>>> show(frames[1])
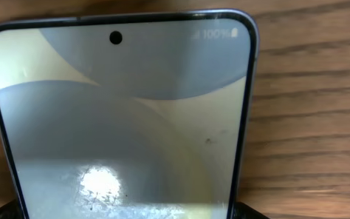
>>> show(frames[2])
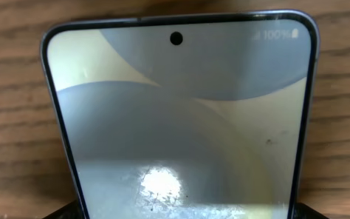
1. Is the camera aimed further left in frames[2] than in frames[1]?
yes
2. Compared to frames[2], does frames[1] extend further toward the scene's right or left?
right
